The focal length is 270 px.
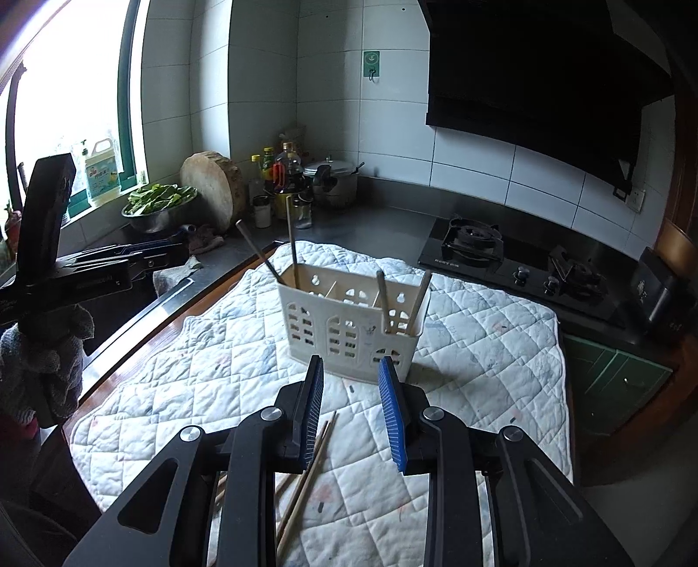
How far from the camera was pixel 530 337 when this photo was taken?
45.3 centimetres

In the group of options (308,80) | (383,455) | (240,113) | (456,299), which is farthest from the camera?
(308,80)

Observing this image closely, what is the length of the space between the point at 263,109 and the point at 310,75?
1.006 ft

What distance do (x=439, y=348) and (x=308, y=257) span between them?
40.6 cm

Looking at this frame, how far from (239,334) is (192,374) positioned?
114 millimetres

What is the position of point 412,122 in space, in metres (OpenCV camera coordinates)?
(0.262, -0.705, 0.896)

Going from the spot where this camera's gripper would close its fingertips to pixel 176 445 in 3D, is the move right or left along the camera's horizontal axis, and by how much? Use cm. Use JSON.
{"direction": "left", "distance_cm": 5.3}

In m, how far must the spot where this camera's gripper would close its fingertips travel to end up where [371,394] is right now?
0.262

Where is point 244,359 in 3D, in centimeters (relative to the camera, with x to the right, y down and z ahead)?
(-16.9, 10.2, 41.1)

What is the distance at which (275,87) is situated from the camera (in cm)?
86.0

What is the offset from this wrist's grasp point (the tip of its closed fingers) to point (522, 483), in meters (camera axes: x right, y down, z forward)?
(0.046, 0.014, -0.082)

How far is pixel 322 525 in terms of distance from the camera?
216mm

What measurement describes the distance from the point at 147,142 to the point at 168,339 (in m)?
0.820

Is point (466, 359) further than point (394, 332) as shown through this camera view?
Yes

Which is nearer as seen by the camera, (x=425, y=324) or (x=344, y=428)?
(x=344, y=428)

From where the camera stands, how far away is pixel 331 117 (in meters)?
1.011

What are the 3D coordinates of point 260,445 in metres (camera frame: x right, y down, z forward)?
(-0.025, 0.043, 0.067)

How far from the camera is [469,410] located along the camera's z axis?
341 mm

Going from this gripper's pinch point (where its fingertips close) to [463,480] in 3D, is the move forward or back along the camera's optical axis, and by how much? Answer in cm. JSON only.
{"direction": "back", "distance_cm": 7.5}

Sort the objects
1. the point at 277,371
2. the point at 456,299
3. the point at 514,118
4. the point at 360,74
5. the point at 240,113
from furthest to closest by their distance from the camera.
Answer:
the point at 360,74 → the point at 240,113 → the point at 514,118 → the point at 456,299 → the point at 277,371

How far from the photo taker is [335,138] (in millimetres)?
1065

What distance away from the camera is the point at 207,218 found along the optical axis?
0.833 meters

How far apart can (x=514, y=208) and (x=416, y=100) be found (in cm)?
58.9

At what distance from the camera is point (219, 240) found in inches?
30.74

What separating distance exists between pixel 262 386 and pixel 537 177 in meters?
1.139

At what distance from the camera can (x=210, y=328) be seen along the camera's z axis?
45.8cm

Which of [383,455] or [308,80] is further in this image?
[308,80]
